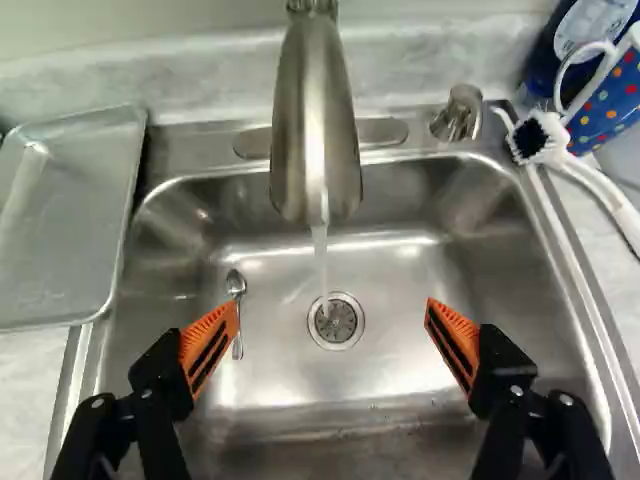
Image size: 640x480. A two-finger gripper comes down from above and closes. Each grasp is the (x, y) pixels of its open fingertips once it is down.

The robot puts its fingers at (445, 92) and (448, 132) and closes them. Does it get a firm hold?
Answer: Yes

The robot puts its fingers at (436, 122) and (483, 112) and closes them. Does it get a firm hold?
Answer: Yes

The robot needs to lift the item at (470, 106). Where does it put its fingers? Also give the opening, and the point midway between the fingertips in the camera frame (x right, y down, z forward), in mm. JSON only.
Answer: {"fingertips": [[428, 116], [486, 120]], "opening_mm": 81, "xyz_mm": [180, -184, 333]}

